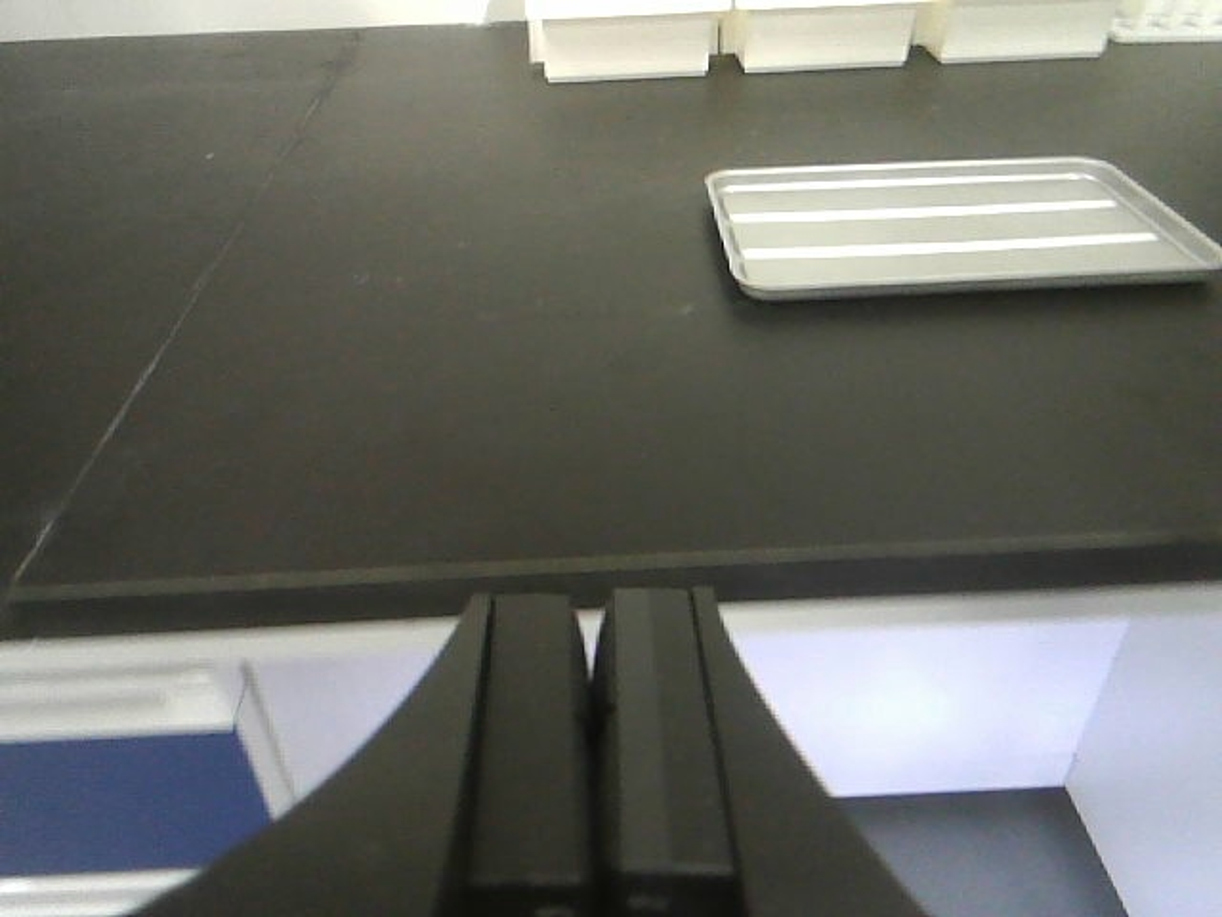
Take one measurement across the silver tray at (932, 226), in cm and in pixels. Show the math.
Actual size ≈ 23.8 cm
Endpoints: (722, 235), (1180, 217)
Size in pixels = √((1180 - 722)² + (235 - 217)²) = 458 px
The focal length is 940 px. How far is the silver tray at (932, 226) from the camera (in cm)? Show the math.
Depth = focal length · actual size / size in pixels = 940 · 23.8 / 458 = 48.8 cm
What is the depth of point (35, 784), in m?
0.413
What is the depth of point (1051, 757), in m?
1.062
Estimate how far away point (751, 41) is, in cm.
73.4
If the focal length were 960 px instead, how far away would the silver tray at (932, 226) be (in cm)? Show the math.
Depth = focal length · actual size / size in pixels = 960 · 23.8 / 458 = 49.9 cm
